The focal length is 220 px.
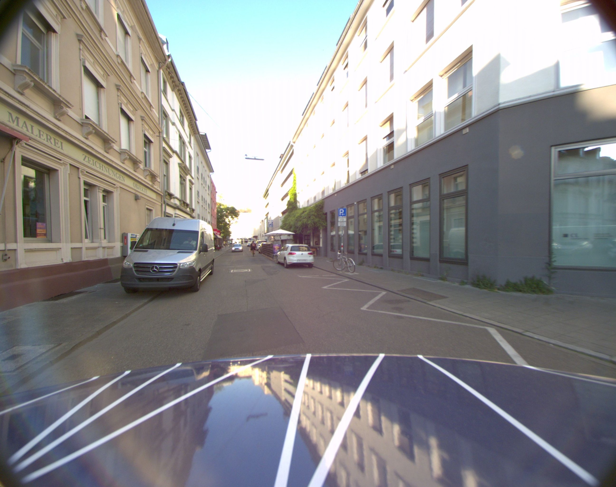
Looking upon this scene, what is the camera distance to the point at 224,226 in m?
63.3

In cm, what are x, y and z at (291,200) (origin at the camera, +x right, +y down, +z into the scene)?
(-233, -582, 2770)

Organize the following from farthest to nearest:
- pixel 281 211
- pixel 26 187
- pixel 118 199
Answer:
pixel 281 211
pixel 118 199
pixel 26 187

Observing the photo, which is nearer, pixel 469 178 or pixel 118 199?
pixel 469 178

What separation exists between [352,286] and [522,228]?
5156mm

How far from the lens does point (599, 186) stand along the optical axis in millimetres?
5442

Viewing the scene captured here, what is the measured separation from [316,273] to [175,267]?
7.01 meters

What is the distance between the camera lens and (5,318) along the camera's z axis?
15.1 feet

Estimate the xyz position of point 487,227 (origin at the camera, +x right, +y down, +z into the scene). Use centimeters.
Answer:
(517, -52, 626)

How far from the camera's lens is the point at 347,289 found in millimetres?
7624

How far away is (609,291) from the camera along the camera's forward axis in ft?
16.8

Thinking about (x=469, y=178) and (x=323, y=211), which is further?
(x=323, y=211)

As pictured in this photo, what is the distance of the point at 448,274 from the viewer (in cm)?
754

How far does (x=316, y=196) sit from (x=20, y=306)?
18.0 m

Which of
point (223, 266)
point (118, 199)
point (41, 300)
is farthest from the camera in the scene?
point (223, 266)

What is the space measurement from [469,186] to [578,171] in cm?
225

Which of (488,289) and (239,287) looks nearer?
(488,289)

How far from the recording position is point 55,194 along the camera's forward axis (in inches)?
247

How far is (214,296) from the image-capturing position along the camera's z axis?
703cm

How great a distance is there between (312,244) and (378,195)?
1155 centimetres

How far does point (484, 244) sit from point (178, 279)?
9117mm

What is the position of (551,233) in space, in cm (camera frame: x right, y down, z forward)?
(621, -32, 554)

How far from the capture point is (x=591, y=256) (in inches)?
216
